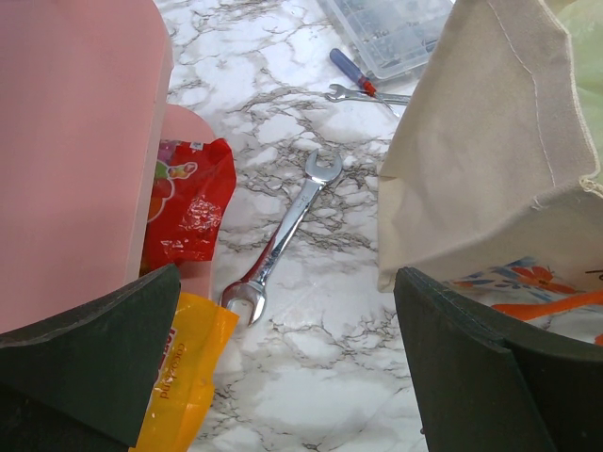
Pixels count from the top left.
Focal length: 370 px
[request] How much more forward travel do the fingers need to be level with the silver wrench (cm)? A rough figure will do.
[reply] Approximately 18 centimeters.
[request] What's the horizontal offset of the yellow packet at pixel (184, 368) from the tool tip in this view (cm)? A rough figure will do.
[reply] 9 centimeters to the left.
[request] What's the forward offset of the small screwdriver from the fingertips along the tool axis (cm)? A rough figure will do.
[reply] Approximately 38 centimeters.
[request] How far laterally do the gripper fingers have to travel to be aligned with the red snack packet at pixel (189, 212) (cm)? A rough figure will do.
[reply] 9 centimeters to the left.
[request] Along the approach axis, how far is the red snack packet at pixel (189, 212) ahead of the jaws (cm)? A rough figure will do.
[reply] Approximately 14 centimeters.
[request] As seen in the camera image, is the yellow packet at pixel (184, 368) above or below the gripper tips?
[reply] Below.
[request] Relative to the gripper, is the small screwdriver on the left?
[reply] No.
